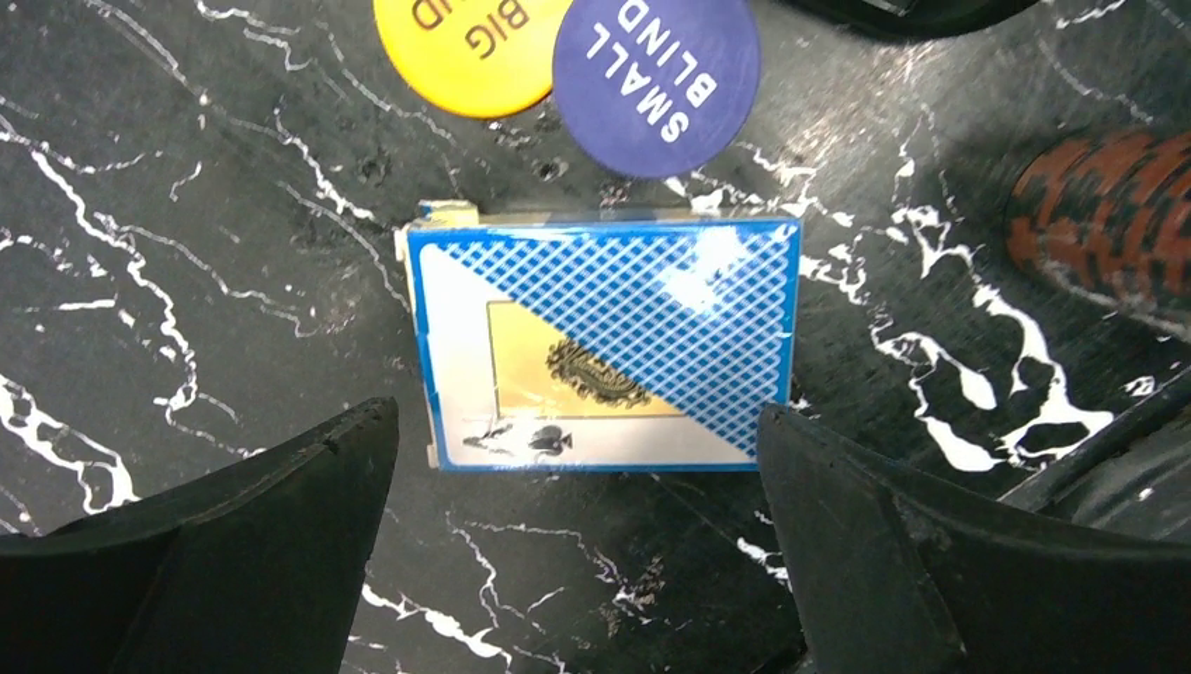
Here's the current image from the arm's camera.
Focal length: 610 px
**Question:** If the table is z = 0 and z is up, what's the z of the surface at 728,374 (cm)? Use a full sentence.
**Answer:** Relative to the table, the height of the surface at 728,374 is 2.4 centimeters.

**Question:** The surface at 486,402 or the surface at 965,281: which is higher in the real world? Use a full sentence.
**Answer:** Of the surface at 486,402 and the surface at 965,281, the surface at 486,402 is higher.

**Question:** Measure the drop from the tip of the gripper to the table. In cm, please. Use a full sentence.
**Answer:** The fingertips are 2.5 centimeters off the table.

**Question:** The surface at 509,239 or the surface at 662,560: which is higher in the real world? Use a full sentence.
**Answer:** Of the surface at 509,239 and the surface at 662,560, the surface at 509,239 is higher.

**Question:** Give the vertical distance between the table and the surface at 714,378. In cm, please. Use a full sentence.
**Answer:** Measured up from the table, the surface at 714,378 is at 2.4 centimeters.

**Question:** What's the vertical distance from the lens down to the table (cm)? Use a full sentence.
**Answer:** The camera is 15.7 centimeters above the table.

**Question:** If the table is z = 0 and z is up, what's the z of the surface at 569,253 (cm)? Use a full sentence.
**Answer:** Relative to the table, the height of the surface at 569,253 is 2.3 centimeters.

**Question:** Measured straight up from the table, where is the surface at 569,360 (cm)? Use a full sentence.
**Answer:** The surface at 569,360 is 2.3 centimeters above the table.

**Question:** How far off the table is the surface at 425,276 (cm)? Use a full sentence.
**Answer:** Measured up from the table, the surface at 425,276 is at 2.2 centimeters.

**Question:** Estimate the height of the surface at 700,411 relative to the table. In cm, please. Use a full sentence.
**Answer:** Relative to the table, the height of the surface at 700,411 is 2.4 centimeters.

